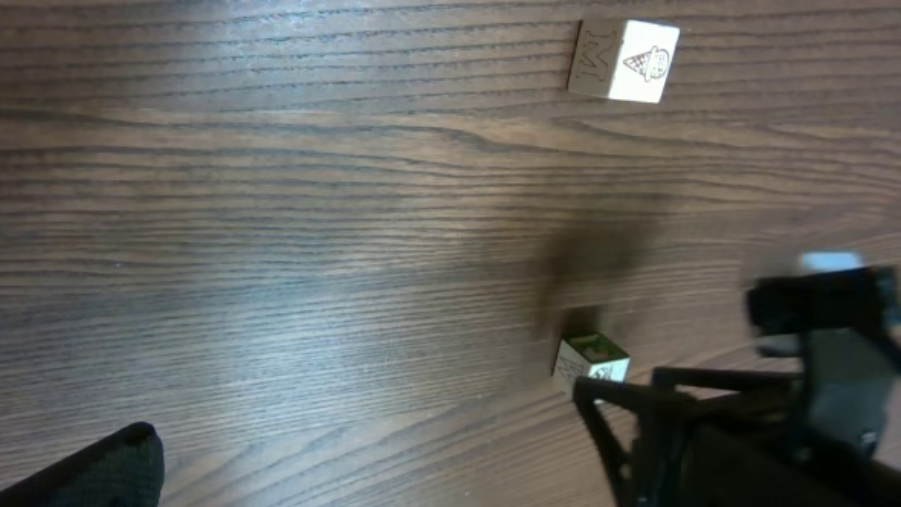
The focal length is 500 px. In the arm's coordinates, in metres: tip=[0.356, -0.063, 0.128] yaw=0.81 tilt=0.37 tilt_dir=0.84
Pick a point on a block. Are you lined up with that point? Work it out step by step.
Block: pixel (623, 46)
Going straight down, the gripper lands at: (294, 223)
Offset right in the image ≈ 0.133 m
Offset up in the image ≈ 0.071 m
Image right, in the arm's axes = (cos(yaw), sin(yaw)) = (cos(0.81), sin(0.81)) = (0.689, 0.724)
Image up, in the arm's axes = (-sin(yaw), cos(yaw)) = (-0.724, 0.689)
Move = offset right × image right + offset up × image up = 0.133 × (0.689, 0.724) + 0.071 × (-0.724, 0.689) = (0.040, 0.145) m
Goal = tip + move = (0.356, -0.063) + (0.040, 0.145) = (0.396, 0.082) m
Distance to move = √(0.040² + 0.145²) = 0.150 m
Lined up (within 0.02 m)? 0.150 ≥ 0.02, so no
